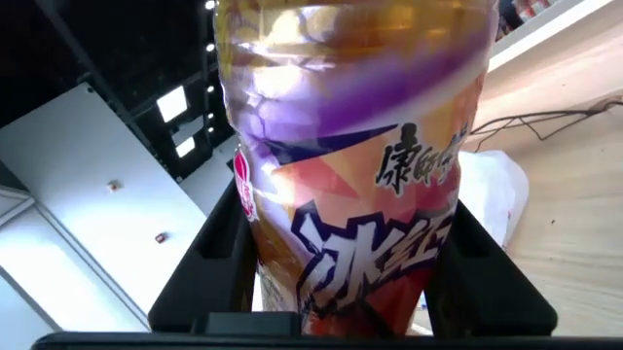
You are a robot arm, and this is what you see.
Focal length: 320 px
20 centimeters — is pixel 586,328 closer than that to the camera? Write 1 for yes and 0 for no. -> 0
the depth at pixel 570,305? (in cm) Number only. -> 27.1
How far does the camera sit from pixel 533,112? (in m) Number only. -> 0.610
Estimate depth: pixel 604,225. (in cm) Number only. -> 31.2
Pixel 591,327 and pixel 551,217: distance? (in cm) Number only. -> 16.0
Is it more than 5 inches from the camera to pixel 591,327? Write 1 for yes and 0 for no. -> 1
